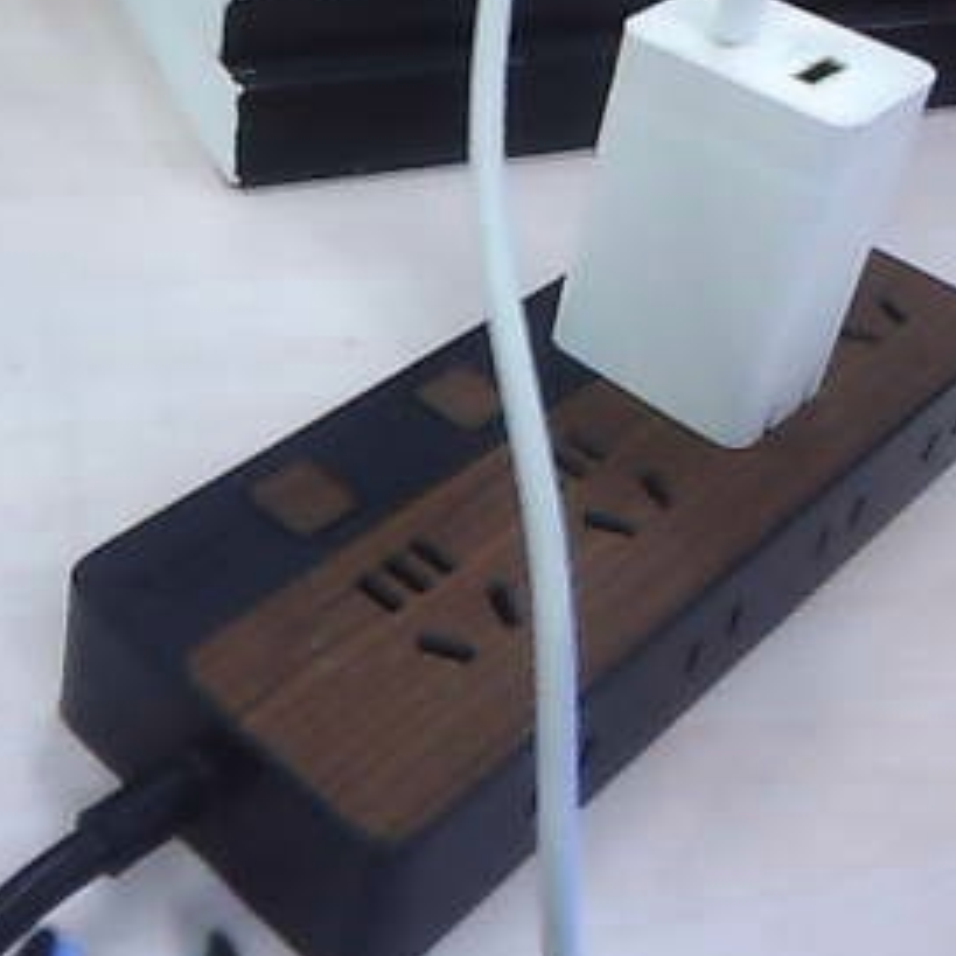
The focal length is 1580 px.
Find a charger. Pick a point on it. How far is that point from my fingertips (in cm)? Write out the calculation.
Where the fingertips would meet: at (130, 949), depth ≈ 9.5 cm
Charger: at (758, 152), depth ≈ 25.1 cm
Forward = object depth − fingertip depth = 25.1 − 9.5 = 15.6 cm
Right of the fingertips ≈ 8.4 cm
Down from the fingertips ≈ -6.3 cm
Distance = √(forward² + right² + down²) = √(15.6² + 8.4² + (-6.3)²) = 18.8 cm
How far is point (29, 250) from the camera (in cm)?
36.8
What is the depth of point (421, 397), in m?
0.28
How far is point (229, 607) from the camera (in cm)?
23.9
